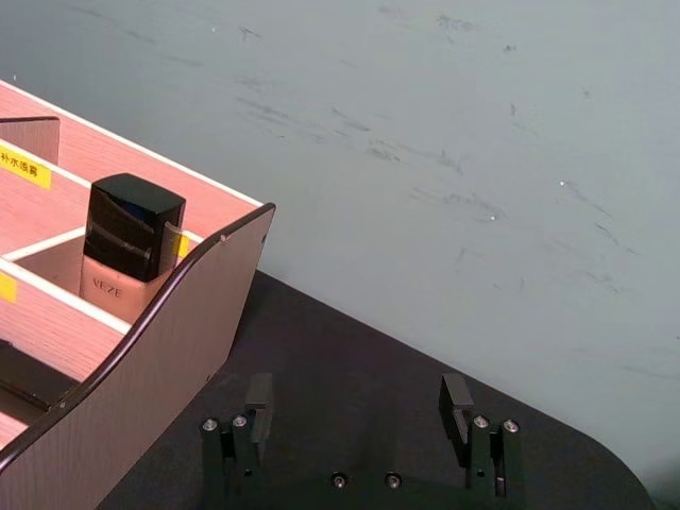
Query: depth of the spot at pixel <406, 165>
Answer in centimeters.
Result: Looks like 38.9 cm.
Query: Please determine how far apart the spot at pixel <91, 217> and the spot at pixel <125, 312> are. Answer in centimeters.
Result: Roughly 5.1 cm in a straight line.
Query: What's the range from the camera to the spot at pixel <304, 353>, in centimeters?
Result: Somewhere near 36.4 cm.
Query: Please tell me the depth of the spot at pixel <362, 430> as seen from the camera. Answer in centimeters.
Result: Depth: 31.3 cm.
Query: the spot at pixel <658, 346> or the spot at pixel <91, 217> nearer to camera
Result: It looks like the spot at pixel <91, 217> is nearer.
Query: need distance the spot at pixel <658, 346> to the spot at pixel <279, 243>
Answer in centimeters.
Result: Looks like 37.7 cm.
Query: Judge whether the spot at pixel <125, 312> lies more than 48 cm away from the camera. (Y/N)
Result: N
